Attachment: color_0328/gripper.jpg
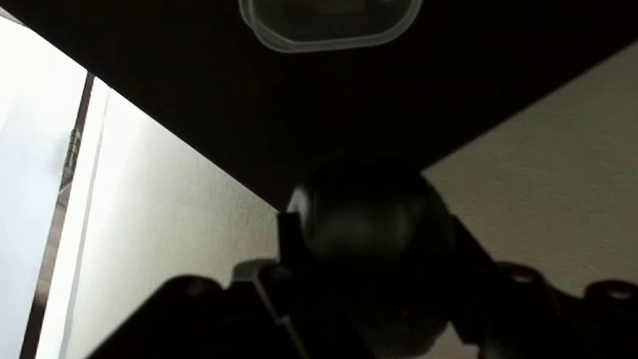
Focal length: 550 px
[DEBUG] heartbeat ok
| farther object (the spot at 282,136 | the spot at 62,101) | the spot at 62,101 |
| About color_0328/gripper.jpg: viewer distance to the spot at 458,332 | 0.148 m |
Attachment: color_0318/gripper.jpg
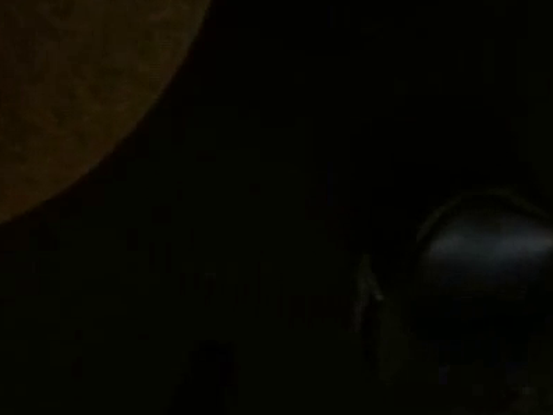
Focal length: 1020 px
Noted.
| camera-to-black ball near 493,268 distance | 0.196 m |
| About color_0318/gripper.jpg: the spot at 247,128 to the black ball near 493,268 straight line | 0.064 m |
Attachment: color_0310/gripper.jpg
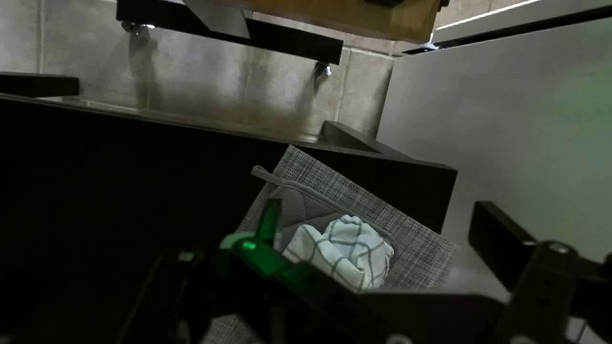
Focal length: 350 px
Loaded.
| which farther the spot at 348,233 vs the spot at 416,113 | the spot at 416,113 |
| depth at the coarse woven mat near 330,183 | 0.470 m |
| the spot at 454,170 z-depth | 0.500 m |
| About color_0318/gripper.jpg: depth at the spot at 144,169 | 0.229 m |
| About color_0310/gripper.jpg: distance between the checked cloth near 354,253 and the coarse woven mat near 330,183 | 0.100 m |
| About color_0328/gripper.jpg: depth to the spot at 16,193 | 0.803 m |
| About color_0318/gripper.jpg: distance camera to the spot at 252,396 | 0.251 m |
